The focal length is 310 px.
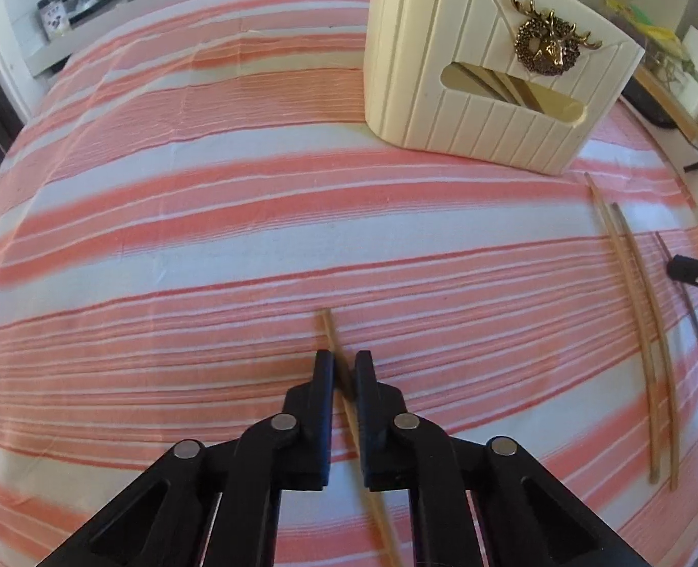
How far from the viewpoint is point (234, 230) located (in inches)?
5.70

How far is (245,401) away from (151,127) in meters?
0.199

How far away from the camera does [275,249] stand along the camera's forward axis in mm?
142

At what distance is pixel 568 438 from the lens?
0.113m

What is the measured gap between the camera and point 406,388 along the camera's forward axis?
4.77 inches

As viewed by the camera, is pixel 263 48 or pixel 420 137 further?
pixel 263 48

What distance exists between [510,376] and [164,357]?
15.4 centimetres

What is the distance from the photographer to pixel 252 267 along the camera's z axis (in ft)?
0.452

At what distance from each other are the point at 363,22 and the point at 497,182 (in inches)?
10.37

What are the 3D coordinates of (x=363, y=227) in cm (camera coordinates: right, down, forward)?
(0.7, -2.7, 15.0)

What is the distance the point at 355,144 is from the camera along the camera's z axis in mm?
175

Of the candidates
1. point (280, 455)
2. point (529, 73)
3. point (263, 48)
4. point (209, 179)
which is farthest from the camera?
point (263, 48)

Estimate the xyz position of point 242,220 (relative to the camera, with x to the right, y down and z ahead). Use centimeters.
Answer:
(-5.2, -3.1, 14.7)

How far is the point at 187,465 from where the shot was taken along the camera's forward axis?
0.198 feet

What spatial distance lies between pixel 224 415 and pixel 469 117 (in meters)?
0.192

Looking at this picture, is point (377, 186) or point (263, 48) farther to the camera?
point (263, 48)

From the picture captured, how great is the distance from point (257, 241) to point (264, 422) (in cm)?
9.0

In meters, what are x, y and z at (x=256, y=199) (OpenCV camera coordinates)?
(-0.048, -0.043, 0.153)

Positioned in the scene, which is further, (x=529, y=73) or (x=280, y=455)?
(x=529, y=73)

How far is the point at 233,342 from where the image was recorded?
0.406ft

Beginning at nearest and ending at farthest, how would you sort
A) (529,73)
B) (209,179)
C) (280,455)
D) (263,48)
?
(280,455) → (529,73) → (209,179) → (263,48)

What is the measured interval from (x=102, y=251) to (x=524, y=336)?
0.739ft

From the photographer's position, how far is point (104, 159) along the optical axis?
16.1cm
